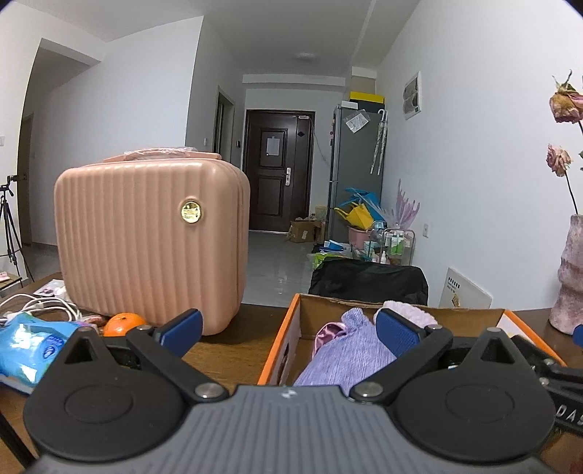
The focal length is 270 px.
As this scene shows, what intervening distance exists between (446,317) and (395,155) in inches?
91.03

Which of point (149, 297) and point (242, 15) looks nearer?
point (149, 297)

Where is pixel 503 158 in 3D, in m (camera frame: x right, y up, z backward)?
(0.880, 0.354, -0.828)

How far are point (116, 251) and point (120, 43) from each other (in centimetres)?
337.5

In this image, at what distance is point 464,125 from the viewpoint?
1118 millimetres

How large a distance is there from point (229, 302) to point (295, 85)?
455.3 cm

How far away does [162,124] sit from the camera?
88.96 inches

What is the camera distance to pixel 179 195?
0.290 meters

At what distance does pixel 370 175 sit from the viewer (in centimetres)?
273.9

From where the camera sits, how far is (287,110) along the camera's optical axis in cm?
418.9

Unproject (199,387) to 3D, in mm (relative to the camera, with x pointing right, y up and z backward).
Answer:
(-23, -37, -60)

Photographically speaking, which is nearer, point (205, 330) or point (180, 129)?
point (205, 330)

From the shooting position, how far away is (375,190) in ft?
9.097

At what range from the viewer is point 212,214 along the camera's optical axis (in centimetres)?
29.6

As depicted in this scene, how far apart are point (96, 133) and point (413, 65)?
3221 mm

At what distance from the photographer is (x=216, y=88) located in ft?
9.381

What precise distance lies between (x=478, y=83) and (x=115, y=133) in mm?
3106

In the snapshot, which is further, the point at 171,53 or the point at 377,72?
the point at 377,72

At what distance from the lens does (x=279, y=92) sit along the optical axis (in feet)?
13.394

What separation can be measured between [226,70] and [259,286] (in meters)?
2.825

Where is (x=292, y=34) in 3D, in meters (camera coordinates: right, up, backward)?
(0.027, 2.417, -2.465)

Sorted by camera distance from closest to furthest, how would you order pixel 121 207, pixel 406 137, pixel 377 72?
pixel 121 207 → pixel 406 137 → pixel 377 72

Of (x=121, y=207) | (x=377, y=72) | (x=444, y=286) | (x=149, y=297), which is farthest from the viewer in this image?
(x=377, y=72)
